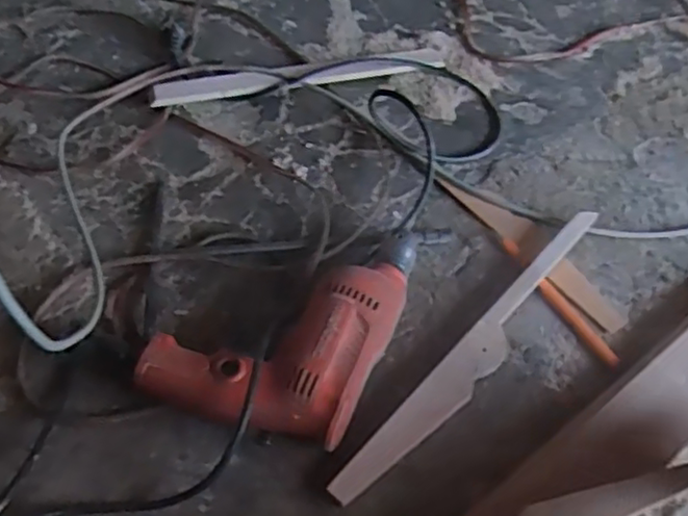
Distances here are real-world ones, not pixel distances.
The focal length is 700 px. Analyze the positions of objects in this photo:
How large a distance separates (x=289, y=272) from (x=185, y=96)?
0.27 meters

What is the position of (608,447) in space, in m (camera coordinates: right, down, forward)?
(0.196, 0.141, 0.521)

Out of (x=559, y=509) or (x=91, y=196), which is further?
(x=91, y=196)

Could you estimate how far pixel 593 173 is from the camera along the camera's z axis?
29.31 inches

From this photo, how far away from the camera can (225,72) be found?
806 millimetres

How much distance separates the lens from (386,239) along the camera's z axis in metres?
0.66

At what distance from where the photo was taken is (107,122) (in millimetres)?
768

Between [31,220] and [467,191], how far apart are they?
432 mm

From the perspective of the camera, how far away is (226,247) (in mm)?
674

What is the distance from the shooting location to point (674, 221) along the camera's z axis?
715 mm

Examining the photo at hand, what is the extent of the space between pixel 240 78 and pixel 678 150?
1.616 feet

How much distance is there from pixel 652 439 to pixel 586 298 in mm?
151

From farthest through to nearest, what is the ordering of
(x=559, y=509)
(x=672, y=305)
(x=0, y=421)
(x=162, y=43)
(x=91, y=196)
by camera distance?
1. (x=162, y=43)
2. (x=91, y=196)
3. (x=672, y=305)
4. (x=0, y=421)
5. (x=559, y=509)

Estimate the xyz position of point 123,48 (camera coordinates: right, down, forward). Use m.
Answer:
(-0.264, -0.251, 0.839)

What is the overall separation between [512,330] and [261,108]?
0.37 metres

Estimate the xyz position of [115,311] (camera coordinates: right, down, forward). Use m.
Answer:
(-0.203, 0.047, 0.620)

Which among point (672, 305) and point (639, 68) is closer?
point (672, 305)

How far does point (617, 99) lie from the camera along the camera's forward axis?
82.0 cm

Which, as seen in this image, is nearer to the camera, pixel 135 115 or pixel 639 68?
pixel 135 115

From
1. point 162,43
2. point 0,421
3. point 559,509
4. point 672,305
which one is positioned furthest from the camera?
point 162,43

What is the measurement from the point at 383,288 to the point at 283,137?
257 millimetres

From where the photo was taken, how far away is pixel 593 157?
29.86 inches

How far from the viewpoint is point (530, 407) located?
57.9 centimetres
